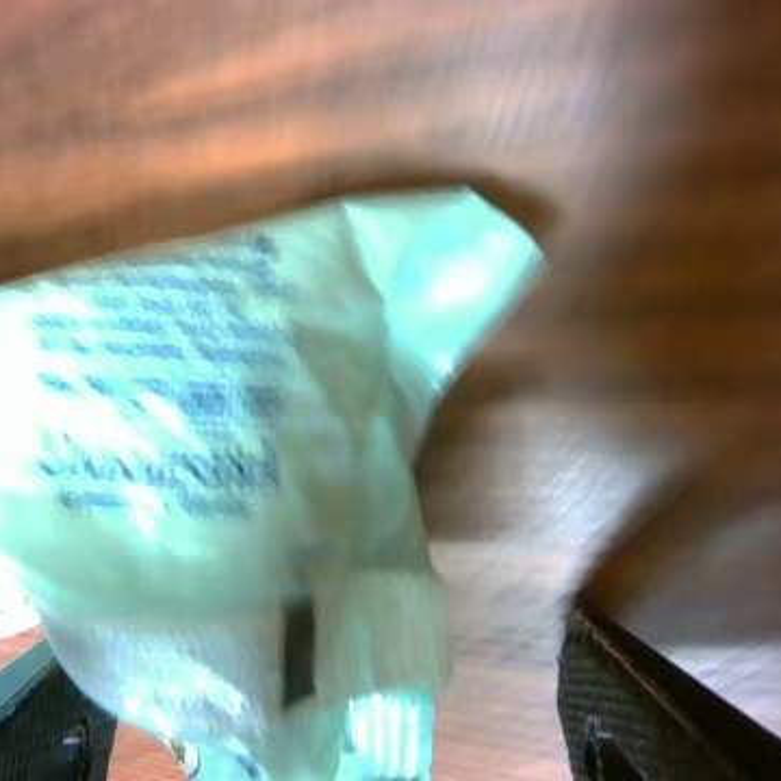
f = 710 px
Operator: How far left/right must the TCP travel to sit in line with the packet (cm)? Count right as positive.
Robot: -2.0
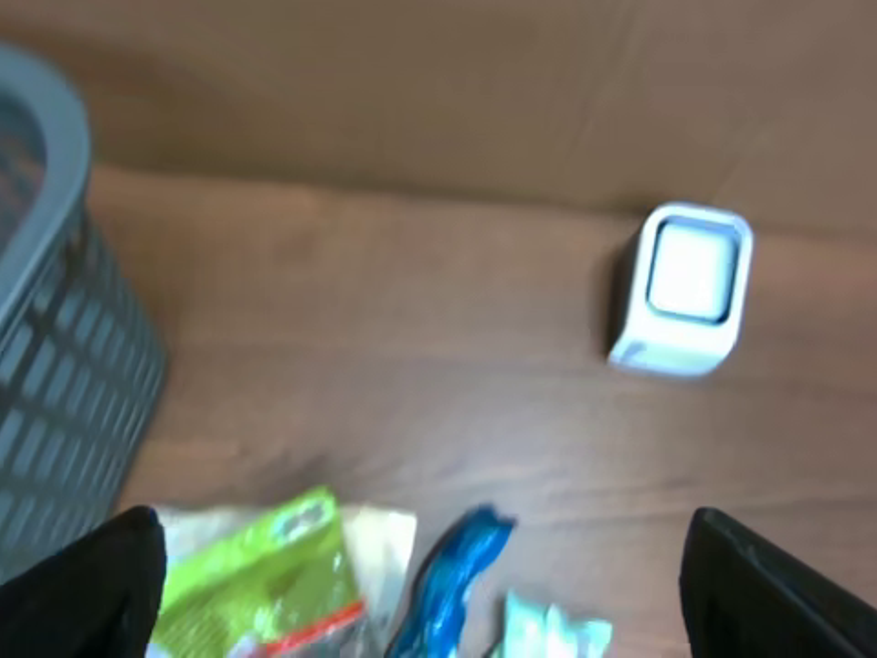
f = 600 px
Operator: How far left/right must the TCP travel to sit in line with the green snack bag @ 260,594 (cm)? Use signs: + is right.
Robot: -10.0
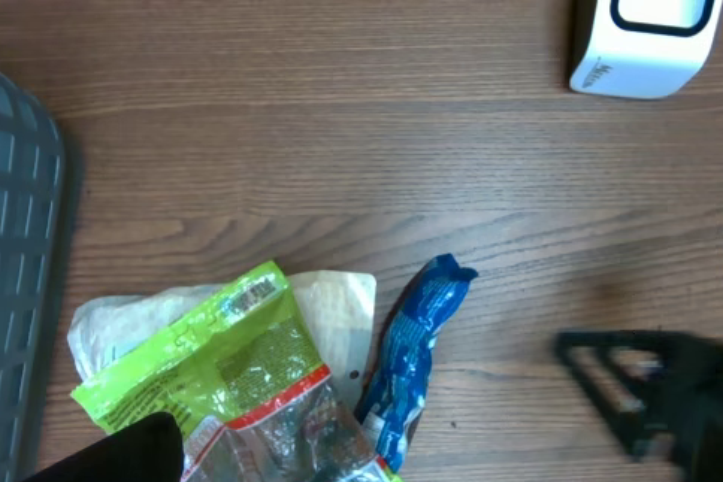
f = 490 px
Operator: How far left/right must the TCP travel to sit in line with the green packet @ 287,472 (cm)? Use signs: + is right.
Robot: -9.4
